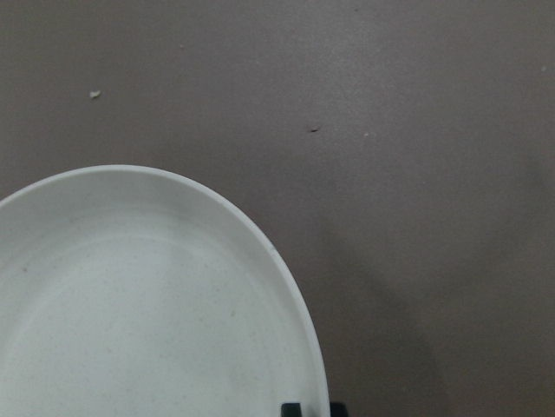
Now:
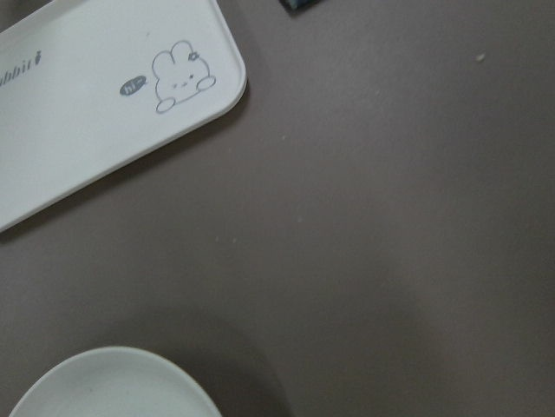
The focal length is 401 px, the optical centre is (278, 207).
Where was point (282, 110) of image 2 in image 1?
out of view
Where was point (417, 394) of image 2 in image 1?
out of view
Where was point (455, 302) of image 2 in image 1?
out of view
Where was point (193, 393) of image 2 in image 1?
out of view
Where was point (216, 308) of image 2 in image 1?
out of view
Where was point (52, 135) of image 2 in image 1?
out of view
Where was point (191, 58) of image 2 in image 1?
out of view
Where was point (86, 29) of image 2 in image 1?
out of view
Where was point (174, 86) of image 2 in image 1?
out of view
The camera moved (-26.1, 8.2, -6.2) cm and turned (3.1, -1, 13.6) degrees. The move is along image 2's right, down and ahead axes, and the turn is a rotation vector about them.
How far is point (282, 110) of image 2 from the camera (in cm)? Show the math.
Match in image 1: out of view, so can't triangulate
Depth ~ 32.6 cm
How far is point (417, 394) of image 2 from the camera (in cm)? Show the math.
Match in image 1: out of view, so can't triangulate
Depth ~ 24.7 cm
